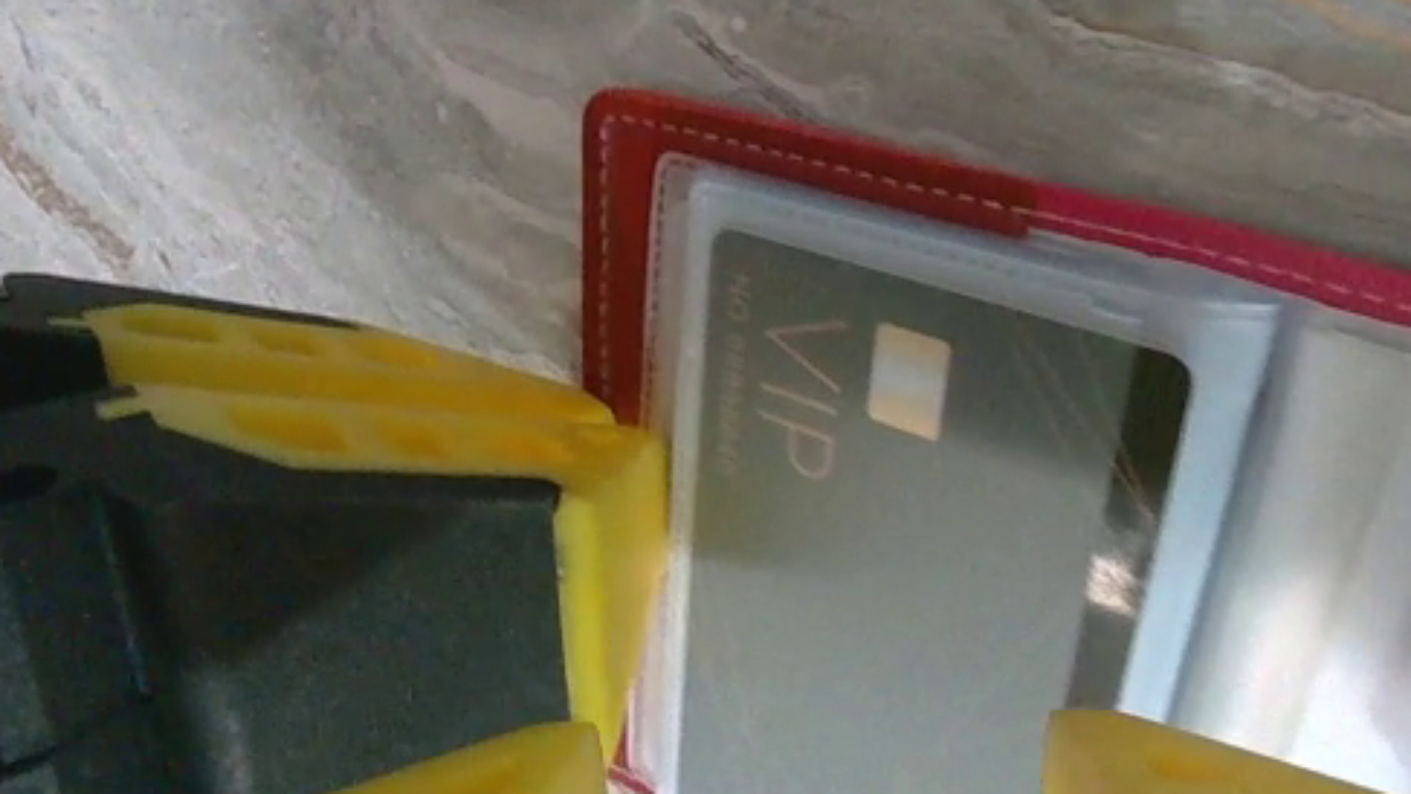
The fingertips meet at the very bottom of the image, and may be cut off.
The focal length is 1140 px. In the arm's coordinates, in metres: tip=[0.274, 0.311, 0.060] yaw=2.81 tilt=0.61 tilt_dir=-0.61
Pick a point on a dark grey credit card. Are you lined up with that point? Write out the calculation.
Dark grey credit card: at (896, 604)
Where the gripper would land if it went straight down: (998, 596)
Gap right in the picture ≈ -0.011 m
Gap up in the picture ≈ -0.004 m
Picture right, in the arm's axes = (cos(yaw), sin(yaw)) = (cos(2.81), sin(2.81)) = (-0.946, 0.326)
Picture up, in the arm's axes = (-sin(yaw), cos(yaw)) = (-0.326, -0.946)
Move = gap right · picture right + gap up · picture up = -0.011 · (-0.946, 0.326) + (-0.004) · (-0.326, -0.946) = (0.012, 0.000) m
Target = tip + move = (0.274, 0.311) + (0.012, 0.000) = (0.286, 0.311) m
Length of the move = √(0.012² + 0.000²) = 0.012 m
Lined up (within 0.02 m)? 0.012 < 0.02, so yes
